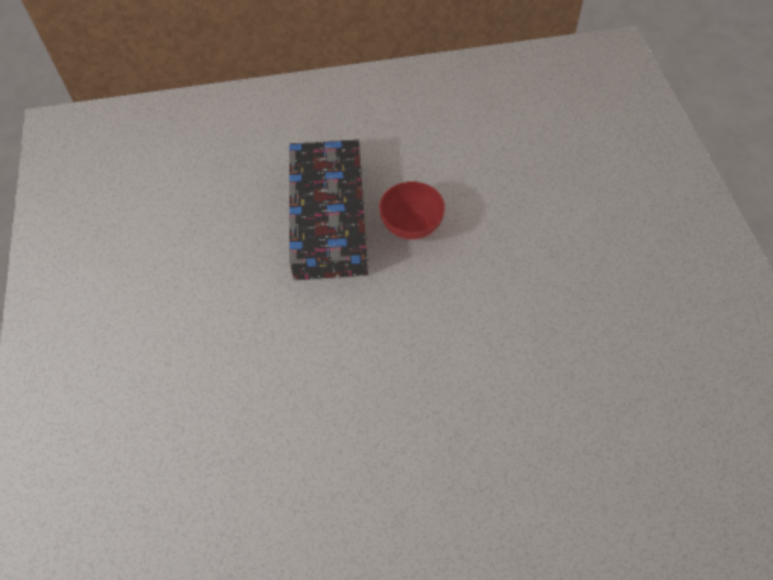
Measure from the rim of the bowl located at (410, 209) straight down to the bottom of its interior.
37mm
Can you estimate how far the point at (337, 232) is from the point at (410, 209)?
119mm
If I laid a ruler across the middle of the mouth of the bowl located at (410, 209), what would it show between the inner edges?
79mm
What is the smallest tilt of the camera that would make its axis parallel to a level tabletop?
58 deg
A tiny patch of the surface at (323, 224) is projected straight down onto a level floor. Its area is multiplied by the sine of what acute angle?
90 deg
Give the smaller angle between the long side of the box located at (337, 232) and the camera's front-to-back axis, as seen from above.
2 deg
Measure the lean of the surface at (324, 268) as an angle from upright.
0 deg
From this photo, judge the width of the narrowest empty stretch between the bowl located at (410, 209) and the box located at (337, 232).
19mm
